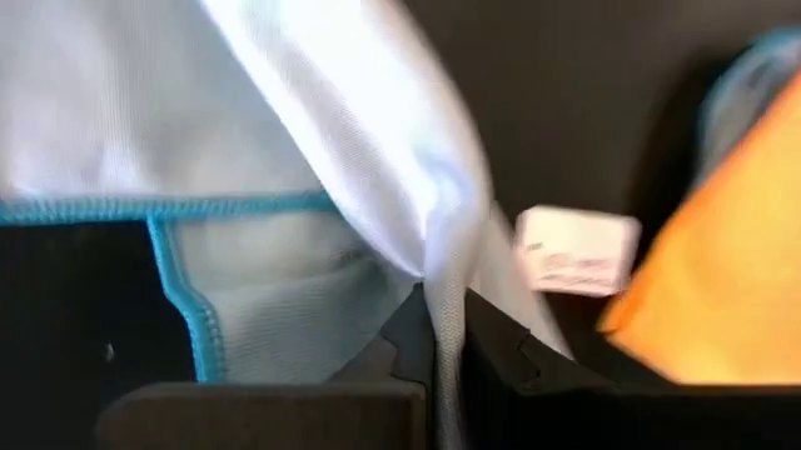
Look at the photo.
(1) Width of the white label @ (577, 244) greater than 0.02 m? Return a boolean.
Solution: True
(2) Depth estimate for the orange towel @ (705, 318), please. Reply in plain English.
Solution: Along the camera's viewing axis, the orange towel @ (705, 318) is 0.177 m out.
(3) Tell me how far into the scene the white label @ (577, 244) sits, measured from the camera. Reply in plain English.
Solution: The distance between the lens and the white label @ (577, 244) is 0.188 m.
